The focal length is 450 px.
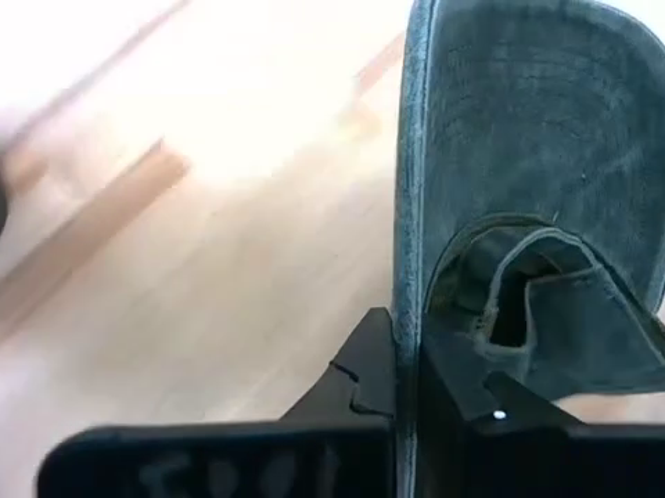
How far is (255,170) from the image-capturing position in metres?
0.254

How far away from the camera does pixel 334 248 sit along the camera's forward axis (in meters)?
0.256

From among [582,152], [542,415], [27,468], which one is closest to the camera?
[542,415]

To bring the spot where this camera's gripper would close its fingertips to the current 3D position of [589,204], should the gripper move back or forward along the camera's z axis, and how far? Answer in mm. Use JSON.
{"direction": "forward", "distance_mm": 58}

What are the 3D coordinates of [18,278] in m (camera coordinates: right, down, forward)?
(-0.158, 0.015, 0.236)

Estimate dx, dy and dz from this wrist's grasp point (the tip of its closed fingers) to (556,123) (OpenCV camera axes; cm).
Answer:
(6.5, -6.7, 5.3)

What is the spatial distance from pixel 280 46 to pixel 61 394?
0.220 meters

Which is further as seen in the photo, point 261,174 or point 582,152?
point 261,174

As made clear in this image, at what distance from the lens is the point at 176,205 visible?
0.248 metres

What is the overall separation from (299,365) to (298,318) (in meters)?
0.026

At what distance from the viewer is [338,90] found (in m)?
0.263

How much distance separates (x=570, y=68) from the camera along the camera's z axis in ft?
0.504

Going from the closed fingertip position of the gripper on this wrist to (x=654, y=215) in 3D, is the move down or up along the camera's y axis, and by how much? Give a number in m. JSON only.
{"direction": "up", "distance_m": 0.033}

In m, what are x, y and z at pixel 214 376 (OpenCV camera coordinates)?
(-0.063, 0.068, 0.243)

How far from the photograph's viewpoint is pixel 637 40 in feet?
0.489

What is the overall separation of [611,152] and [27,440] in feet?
0.972

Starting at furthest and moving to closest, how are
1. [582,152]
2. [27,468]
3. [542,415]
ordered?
[27,468], [582,152], [542,415]

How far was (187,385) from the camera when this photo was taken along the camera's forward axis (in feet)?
0.789

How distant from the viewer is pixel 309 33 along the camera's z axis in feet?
0.864

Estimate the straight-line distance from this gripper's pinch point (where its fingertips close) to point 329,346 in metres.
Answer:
0.148

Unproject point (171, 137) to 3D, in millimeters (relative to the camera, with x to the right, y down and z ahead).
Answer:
(-87, -60, 250)

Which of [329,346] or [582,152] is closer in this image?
[582,152]

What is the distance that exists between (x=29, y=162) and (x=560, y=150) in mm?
254

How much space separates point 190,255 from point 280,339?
0.066 m

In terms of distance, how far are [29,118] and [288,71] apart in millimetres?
137

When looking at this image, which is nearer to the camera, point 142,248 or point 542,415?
point 542,415

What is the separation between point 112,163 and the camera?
0.245 m
